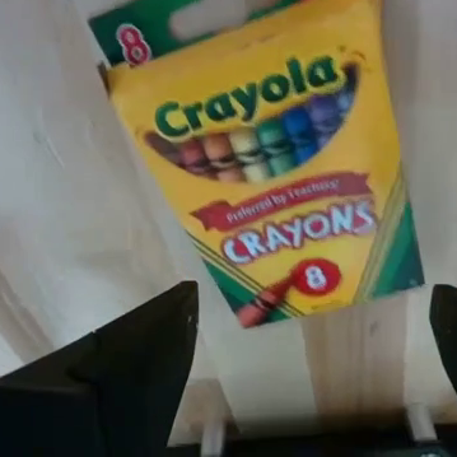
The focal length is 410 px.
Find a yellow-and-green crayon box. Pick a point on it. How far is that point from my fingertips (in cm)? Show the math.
Where the fingertips would meet: at (317, 299), depth: about 10.9 cm
Yellow-and-green crayon box: at (256, 113), depth: about 11.1 cm
Ahead = object depth - fingertip depth = 11.1 - 10.9 = 0.2 cm
Right of the fingertips: about -1.6 cm
Down from the fingertips: about -5.0 cm
Straight-line distance = sqrt(ahead^2 + right^2 + down^2) = sqrt(0.2^2 + (-1.6)^2 + (-5.0)^2) = 5.3 cm
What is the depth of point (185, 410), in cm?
21.1
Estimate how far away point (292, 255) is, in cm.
13.9
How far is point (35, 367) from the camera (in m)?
0.06
